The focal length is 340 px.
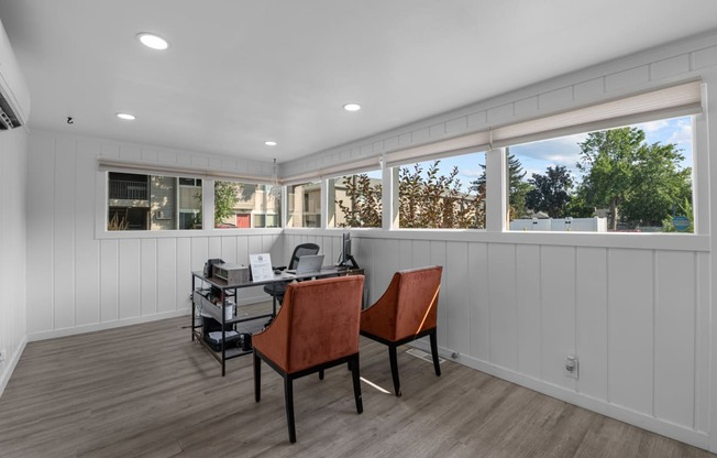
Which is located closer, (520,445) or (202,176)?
(520,445)

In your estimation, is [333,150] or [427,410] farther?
[333,150]

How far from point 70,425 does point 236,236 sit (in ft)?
11.0

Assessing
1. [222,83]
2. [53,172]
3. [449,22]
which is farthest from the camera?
[53,172]

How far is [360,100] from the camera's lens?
296cm

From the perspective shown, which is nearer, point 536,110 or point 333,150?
point 536,110

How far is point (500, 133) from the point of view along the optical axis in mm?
2855

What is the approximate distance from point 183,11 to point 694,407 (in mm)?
3546

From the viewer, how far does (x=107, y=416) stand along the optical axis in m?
2.31

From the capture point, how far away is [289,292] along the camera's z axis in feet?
6.56

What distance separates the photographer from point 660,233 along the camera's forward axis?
215 cm

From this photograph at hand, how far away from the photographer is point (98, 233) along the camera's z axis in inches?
164

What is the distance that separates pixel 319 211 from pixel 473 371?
3131 mm

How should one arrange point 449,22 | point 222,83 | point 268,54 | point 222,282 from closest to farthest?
1. point 449,22
2. point 268,54
3. point 222,83
4. point 222,282

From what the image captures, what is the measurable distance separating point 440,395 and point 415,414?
34 cm

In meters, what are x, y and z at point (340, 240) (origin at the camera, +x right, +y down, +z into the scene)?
(-0.25, 0.16, 4.63)

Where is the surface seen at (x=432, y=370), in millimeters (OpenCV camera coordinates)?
(654, 1246, 3018)

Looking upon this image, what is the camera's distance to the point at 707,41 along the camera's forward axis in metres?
1.93

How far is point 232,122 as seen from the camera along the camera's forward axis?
11.7ft

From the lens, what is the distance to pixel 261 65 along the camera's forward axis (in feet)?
7.57

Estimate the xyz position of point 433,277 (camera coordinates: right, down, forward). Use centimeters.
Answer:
(62, 40, 280)

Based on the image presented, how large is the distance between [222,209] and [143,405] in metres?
3.31

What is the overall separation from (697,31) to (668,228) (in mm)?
1125
